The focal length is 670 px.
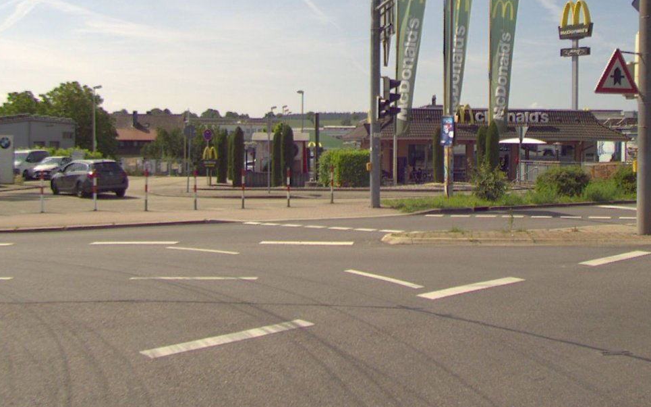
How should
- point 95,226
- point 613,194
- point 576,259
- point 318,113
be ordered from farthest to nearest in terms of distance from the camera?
1. point 318,113
2. point 613,194
3. point 95,226
4. point 576,259

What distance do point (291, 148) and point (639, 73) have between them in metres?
20.9

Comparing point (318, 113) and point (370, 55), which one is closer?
point (370, 55)

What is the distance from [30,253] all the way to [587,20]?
52.7 metres

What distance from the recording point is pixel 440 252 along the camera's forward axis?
33.2ft

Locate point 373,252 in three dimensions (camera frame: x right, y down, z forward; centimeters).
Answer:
(76, 71, 1039)

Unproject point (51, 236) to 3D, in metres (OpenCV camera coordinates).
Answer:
(-5.47, 0.61, 13.93)

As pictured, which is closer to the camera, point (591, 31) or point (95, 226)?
point (95, 226)

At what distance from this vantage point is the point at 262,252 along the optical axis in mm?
10540

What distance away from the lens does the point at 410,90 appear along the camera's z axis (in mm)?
28448

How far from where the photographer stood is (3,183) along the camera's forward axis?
36.7 meters

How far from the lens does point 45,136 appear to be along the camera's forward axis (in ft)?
241

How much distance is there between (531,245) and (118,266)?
6295mm

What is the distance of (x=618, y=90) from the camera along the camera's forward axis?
11.0 metres

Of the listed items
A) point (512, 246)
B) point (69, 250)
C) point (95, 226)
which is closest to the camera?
point (512, 246)

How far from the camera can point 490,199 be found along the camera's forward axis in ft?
62.7

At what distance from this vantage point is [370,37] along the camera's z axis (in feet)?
58.8

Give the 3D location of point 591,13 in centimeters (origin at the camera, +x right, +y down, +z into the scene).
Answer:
(2254, -1534, 5420)

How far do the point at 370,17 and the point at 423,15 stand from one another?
1126 centimetres

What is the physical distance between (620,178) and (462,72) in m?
10.9

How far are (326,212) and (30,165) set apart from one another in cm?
3504

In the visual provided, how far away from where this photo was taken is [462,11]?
29.9 meters

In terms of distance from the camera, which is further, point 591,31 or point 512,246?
point 591,31
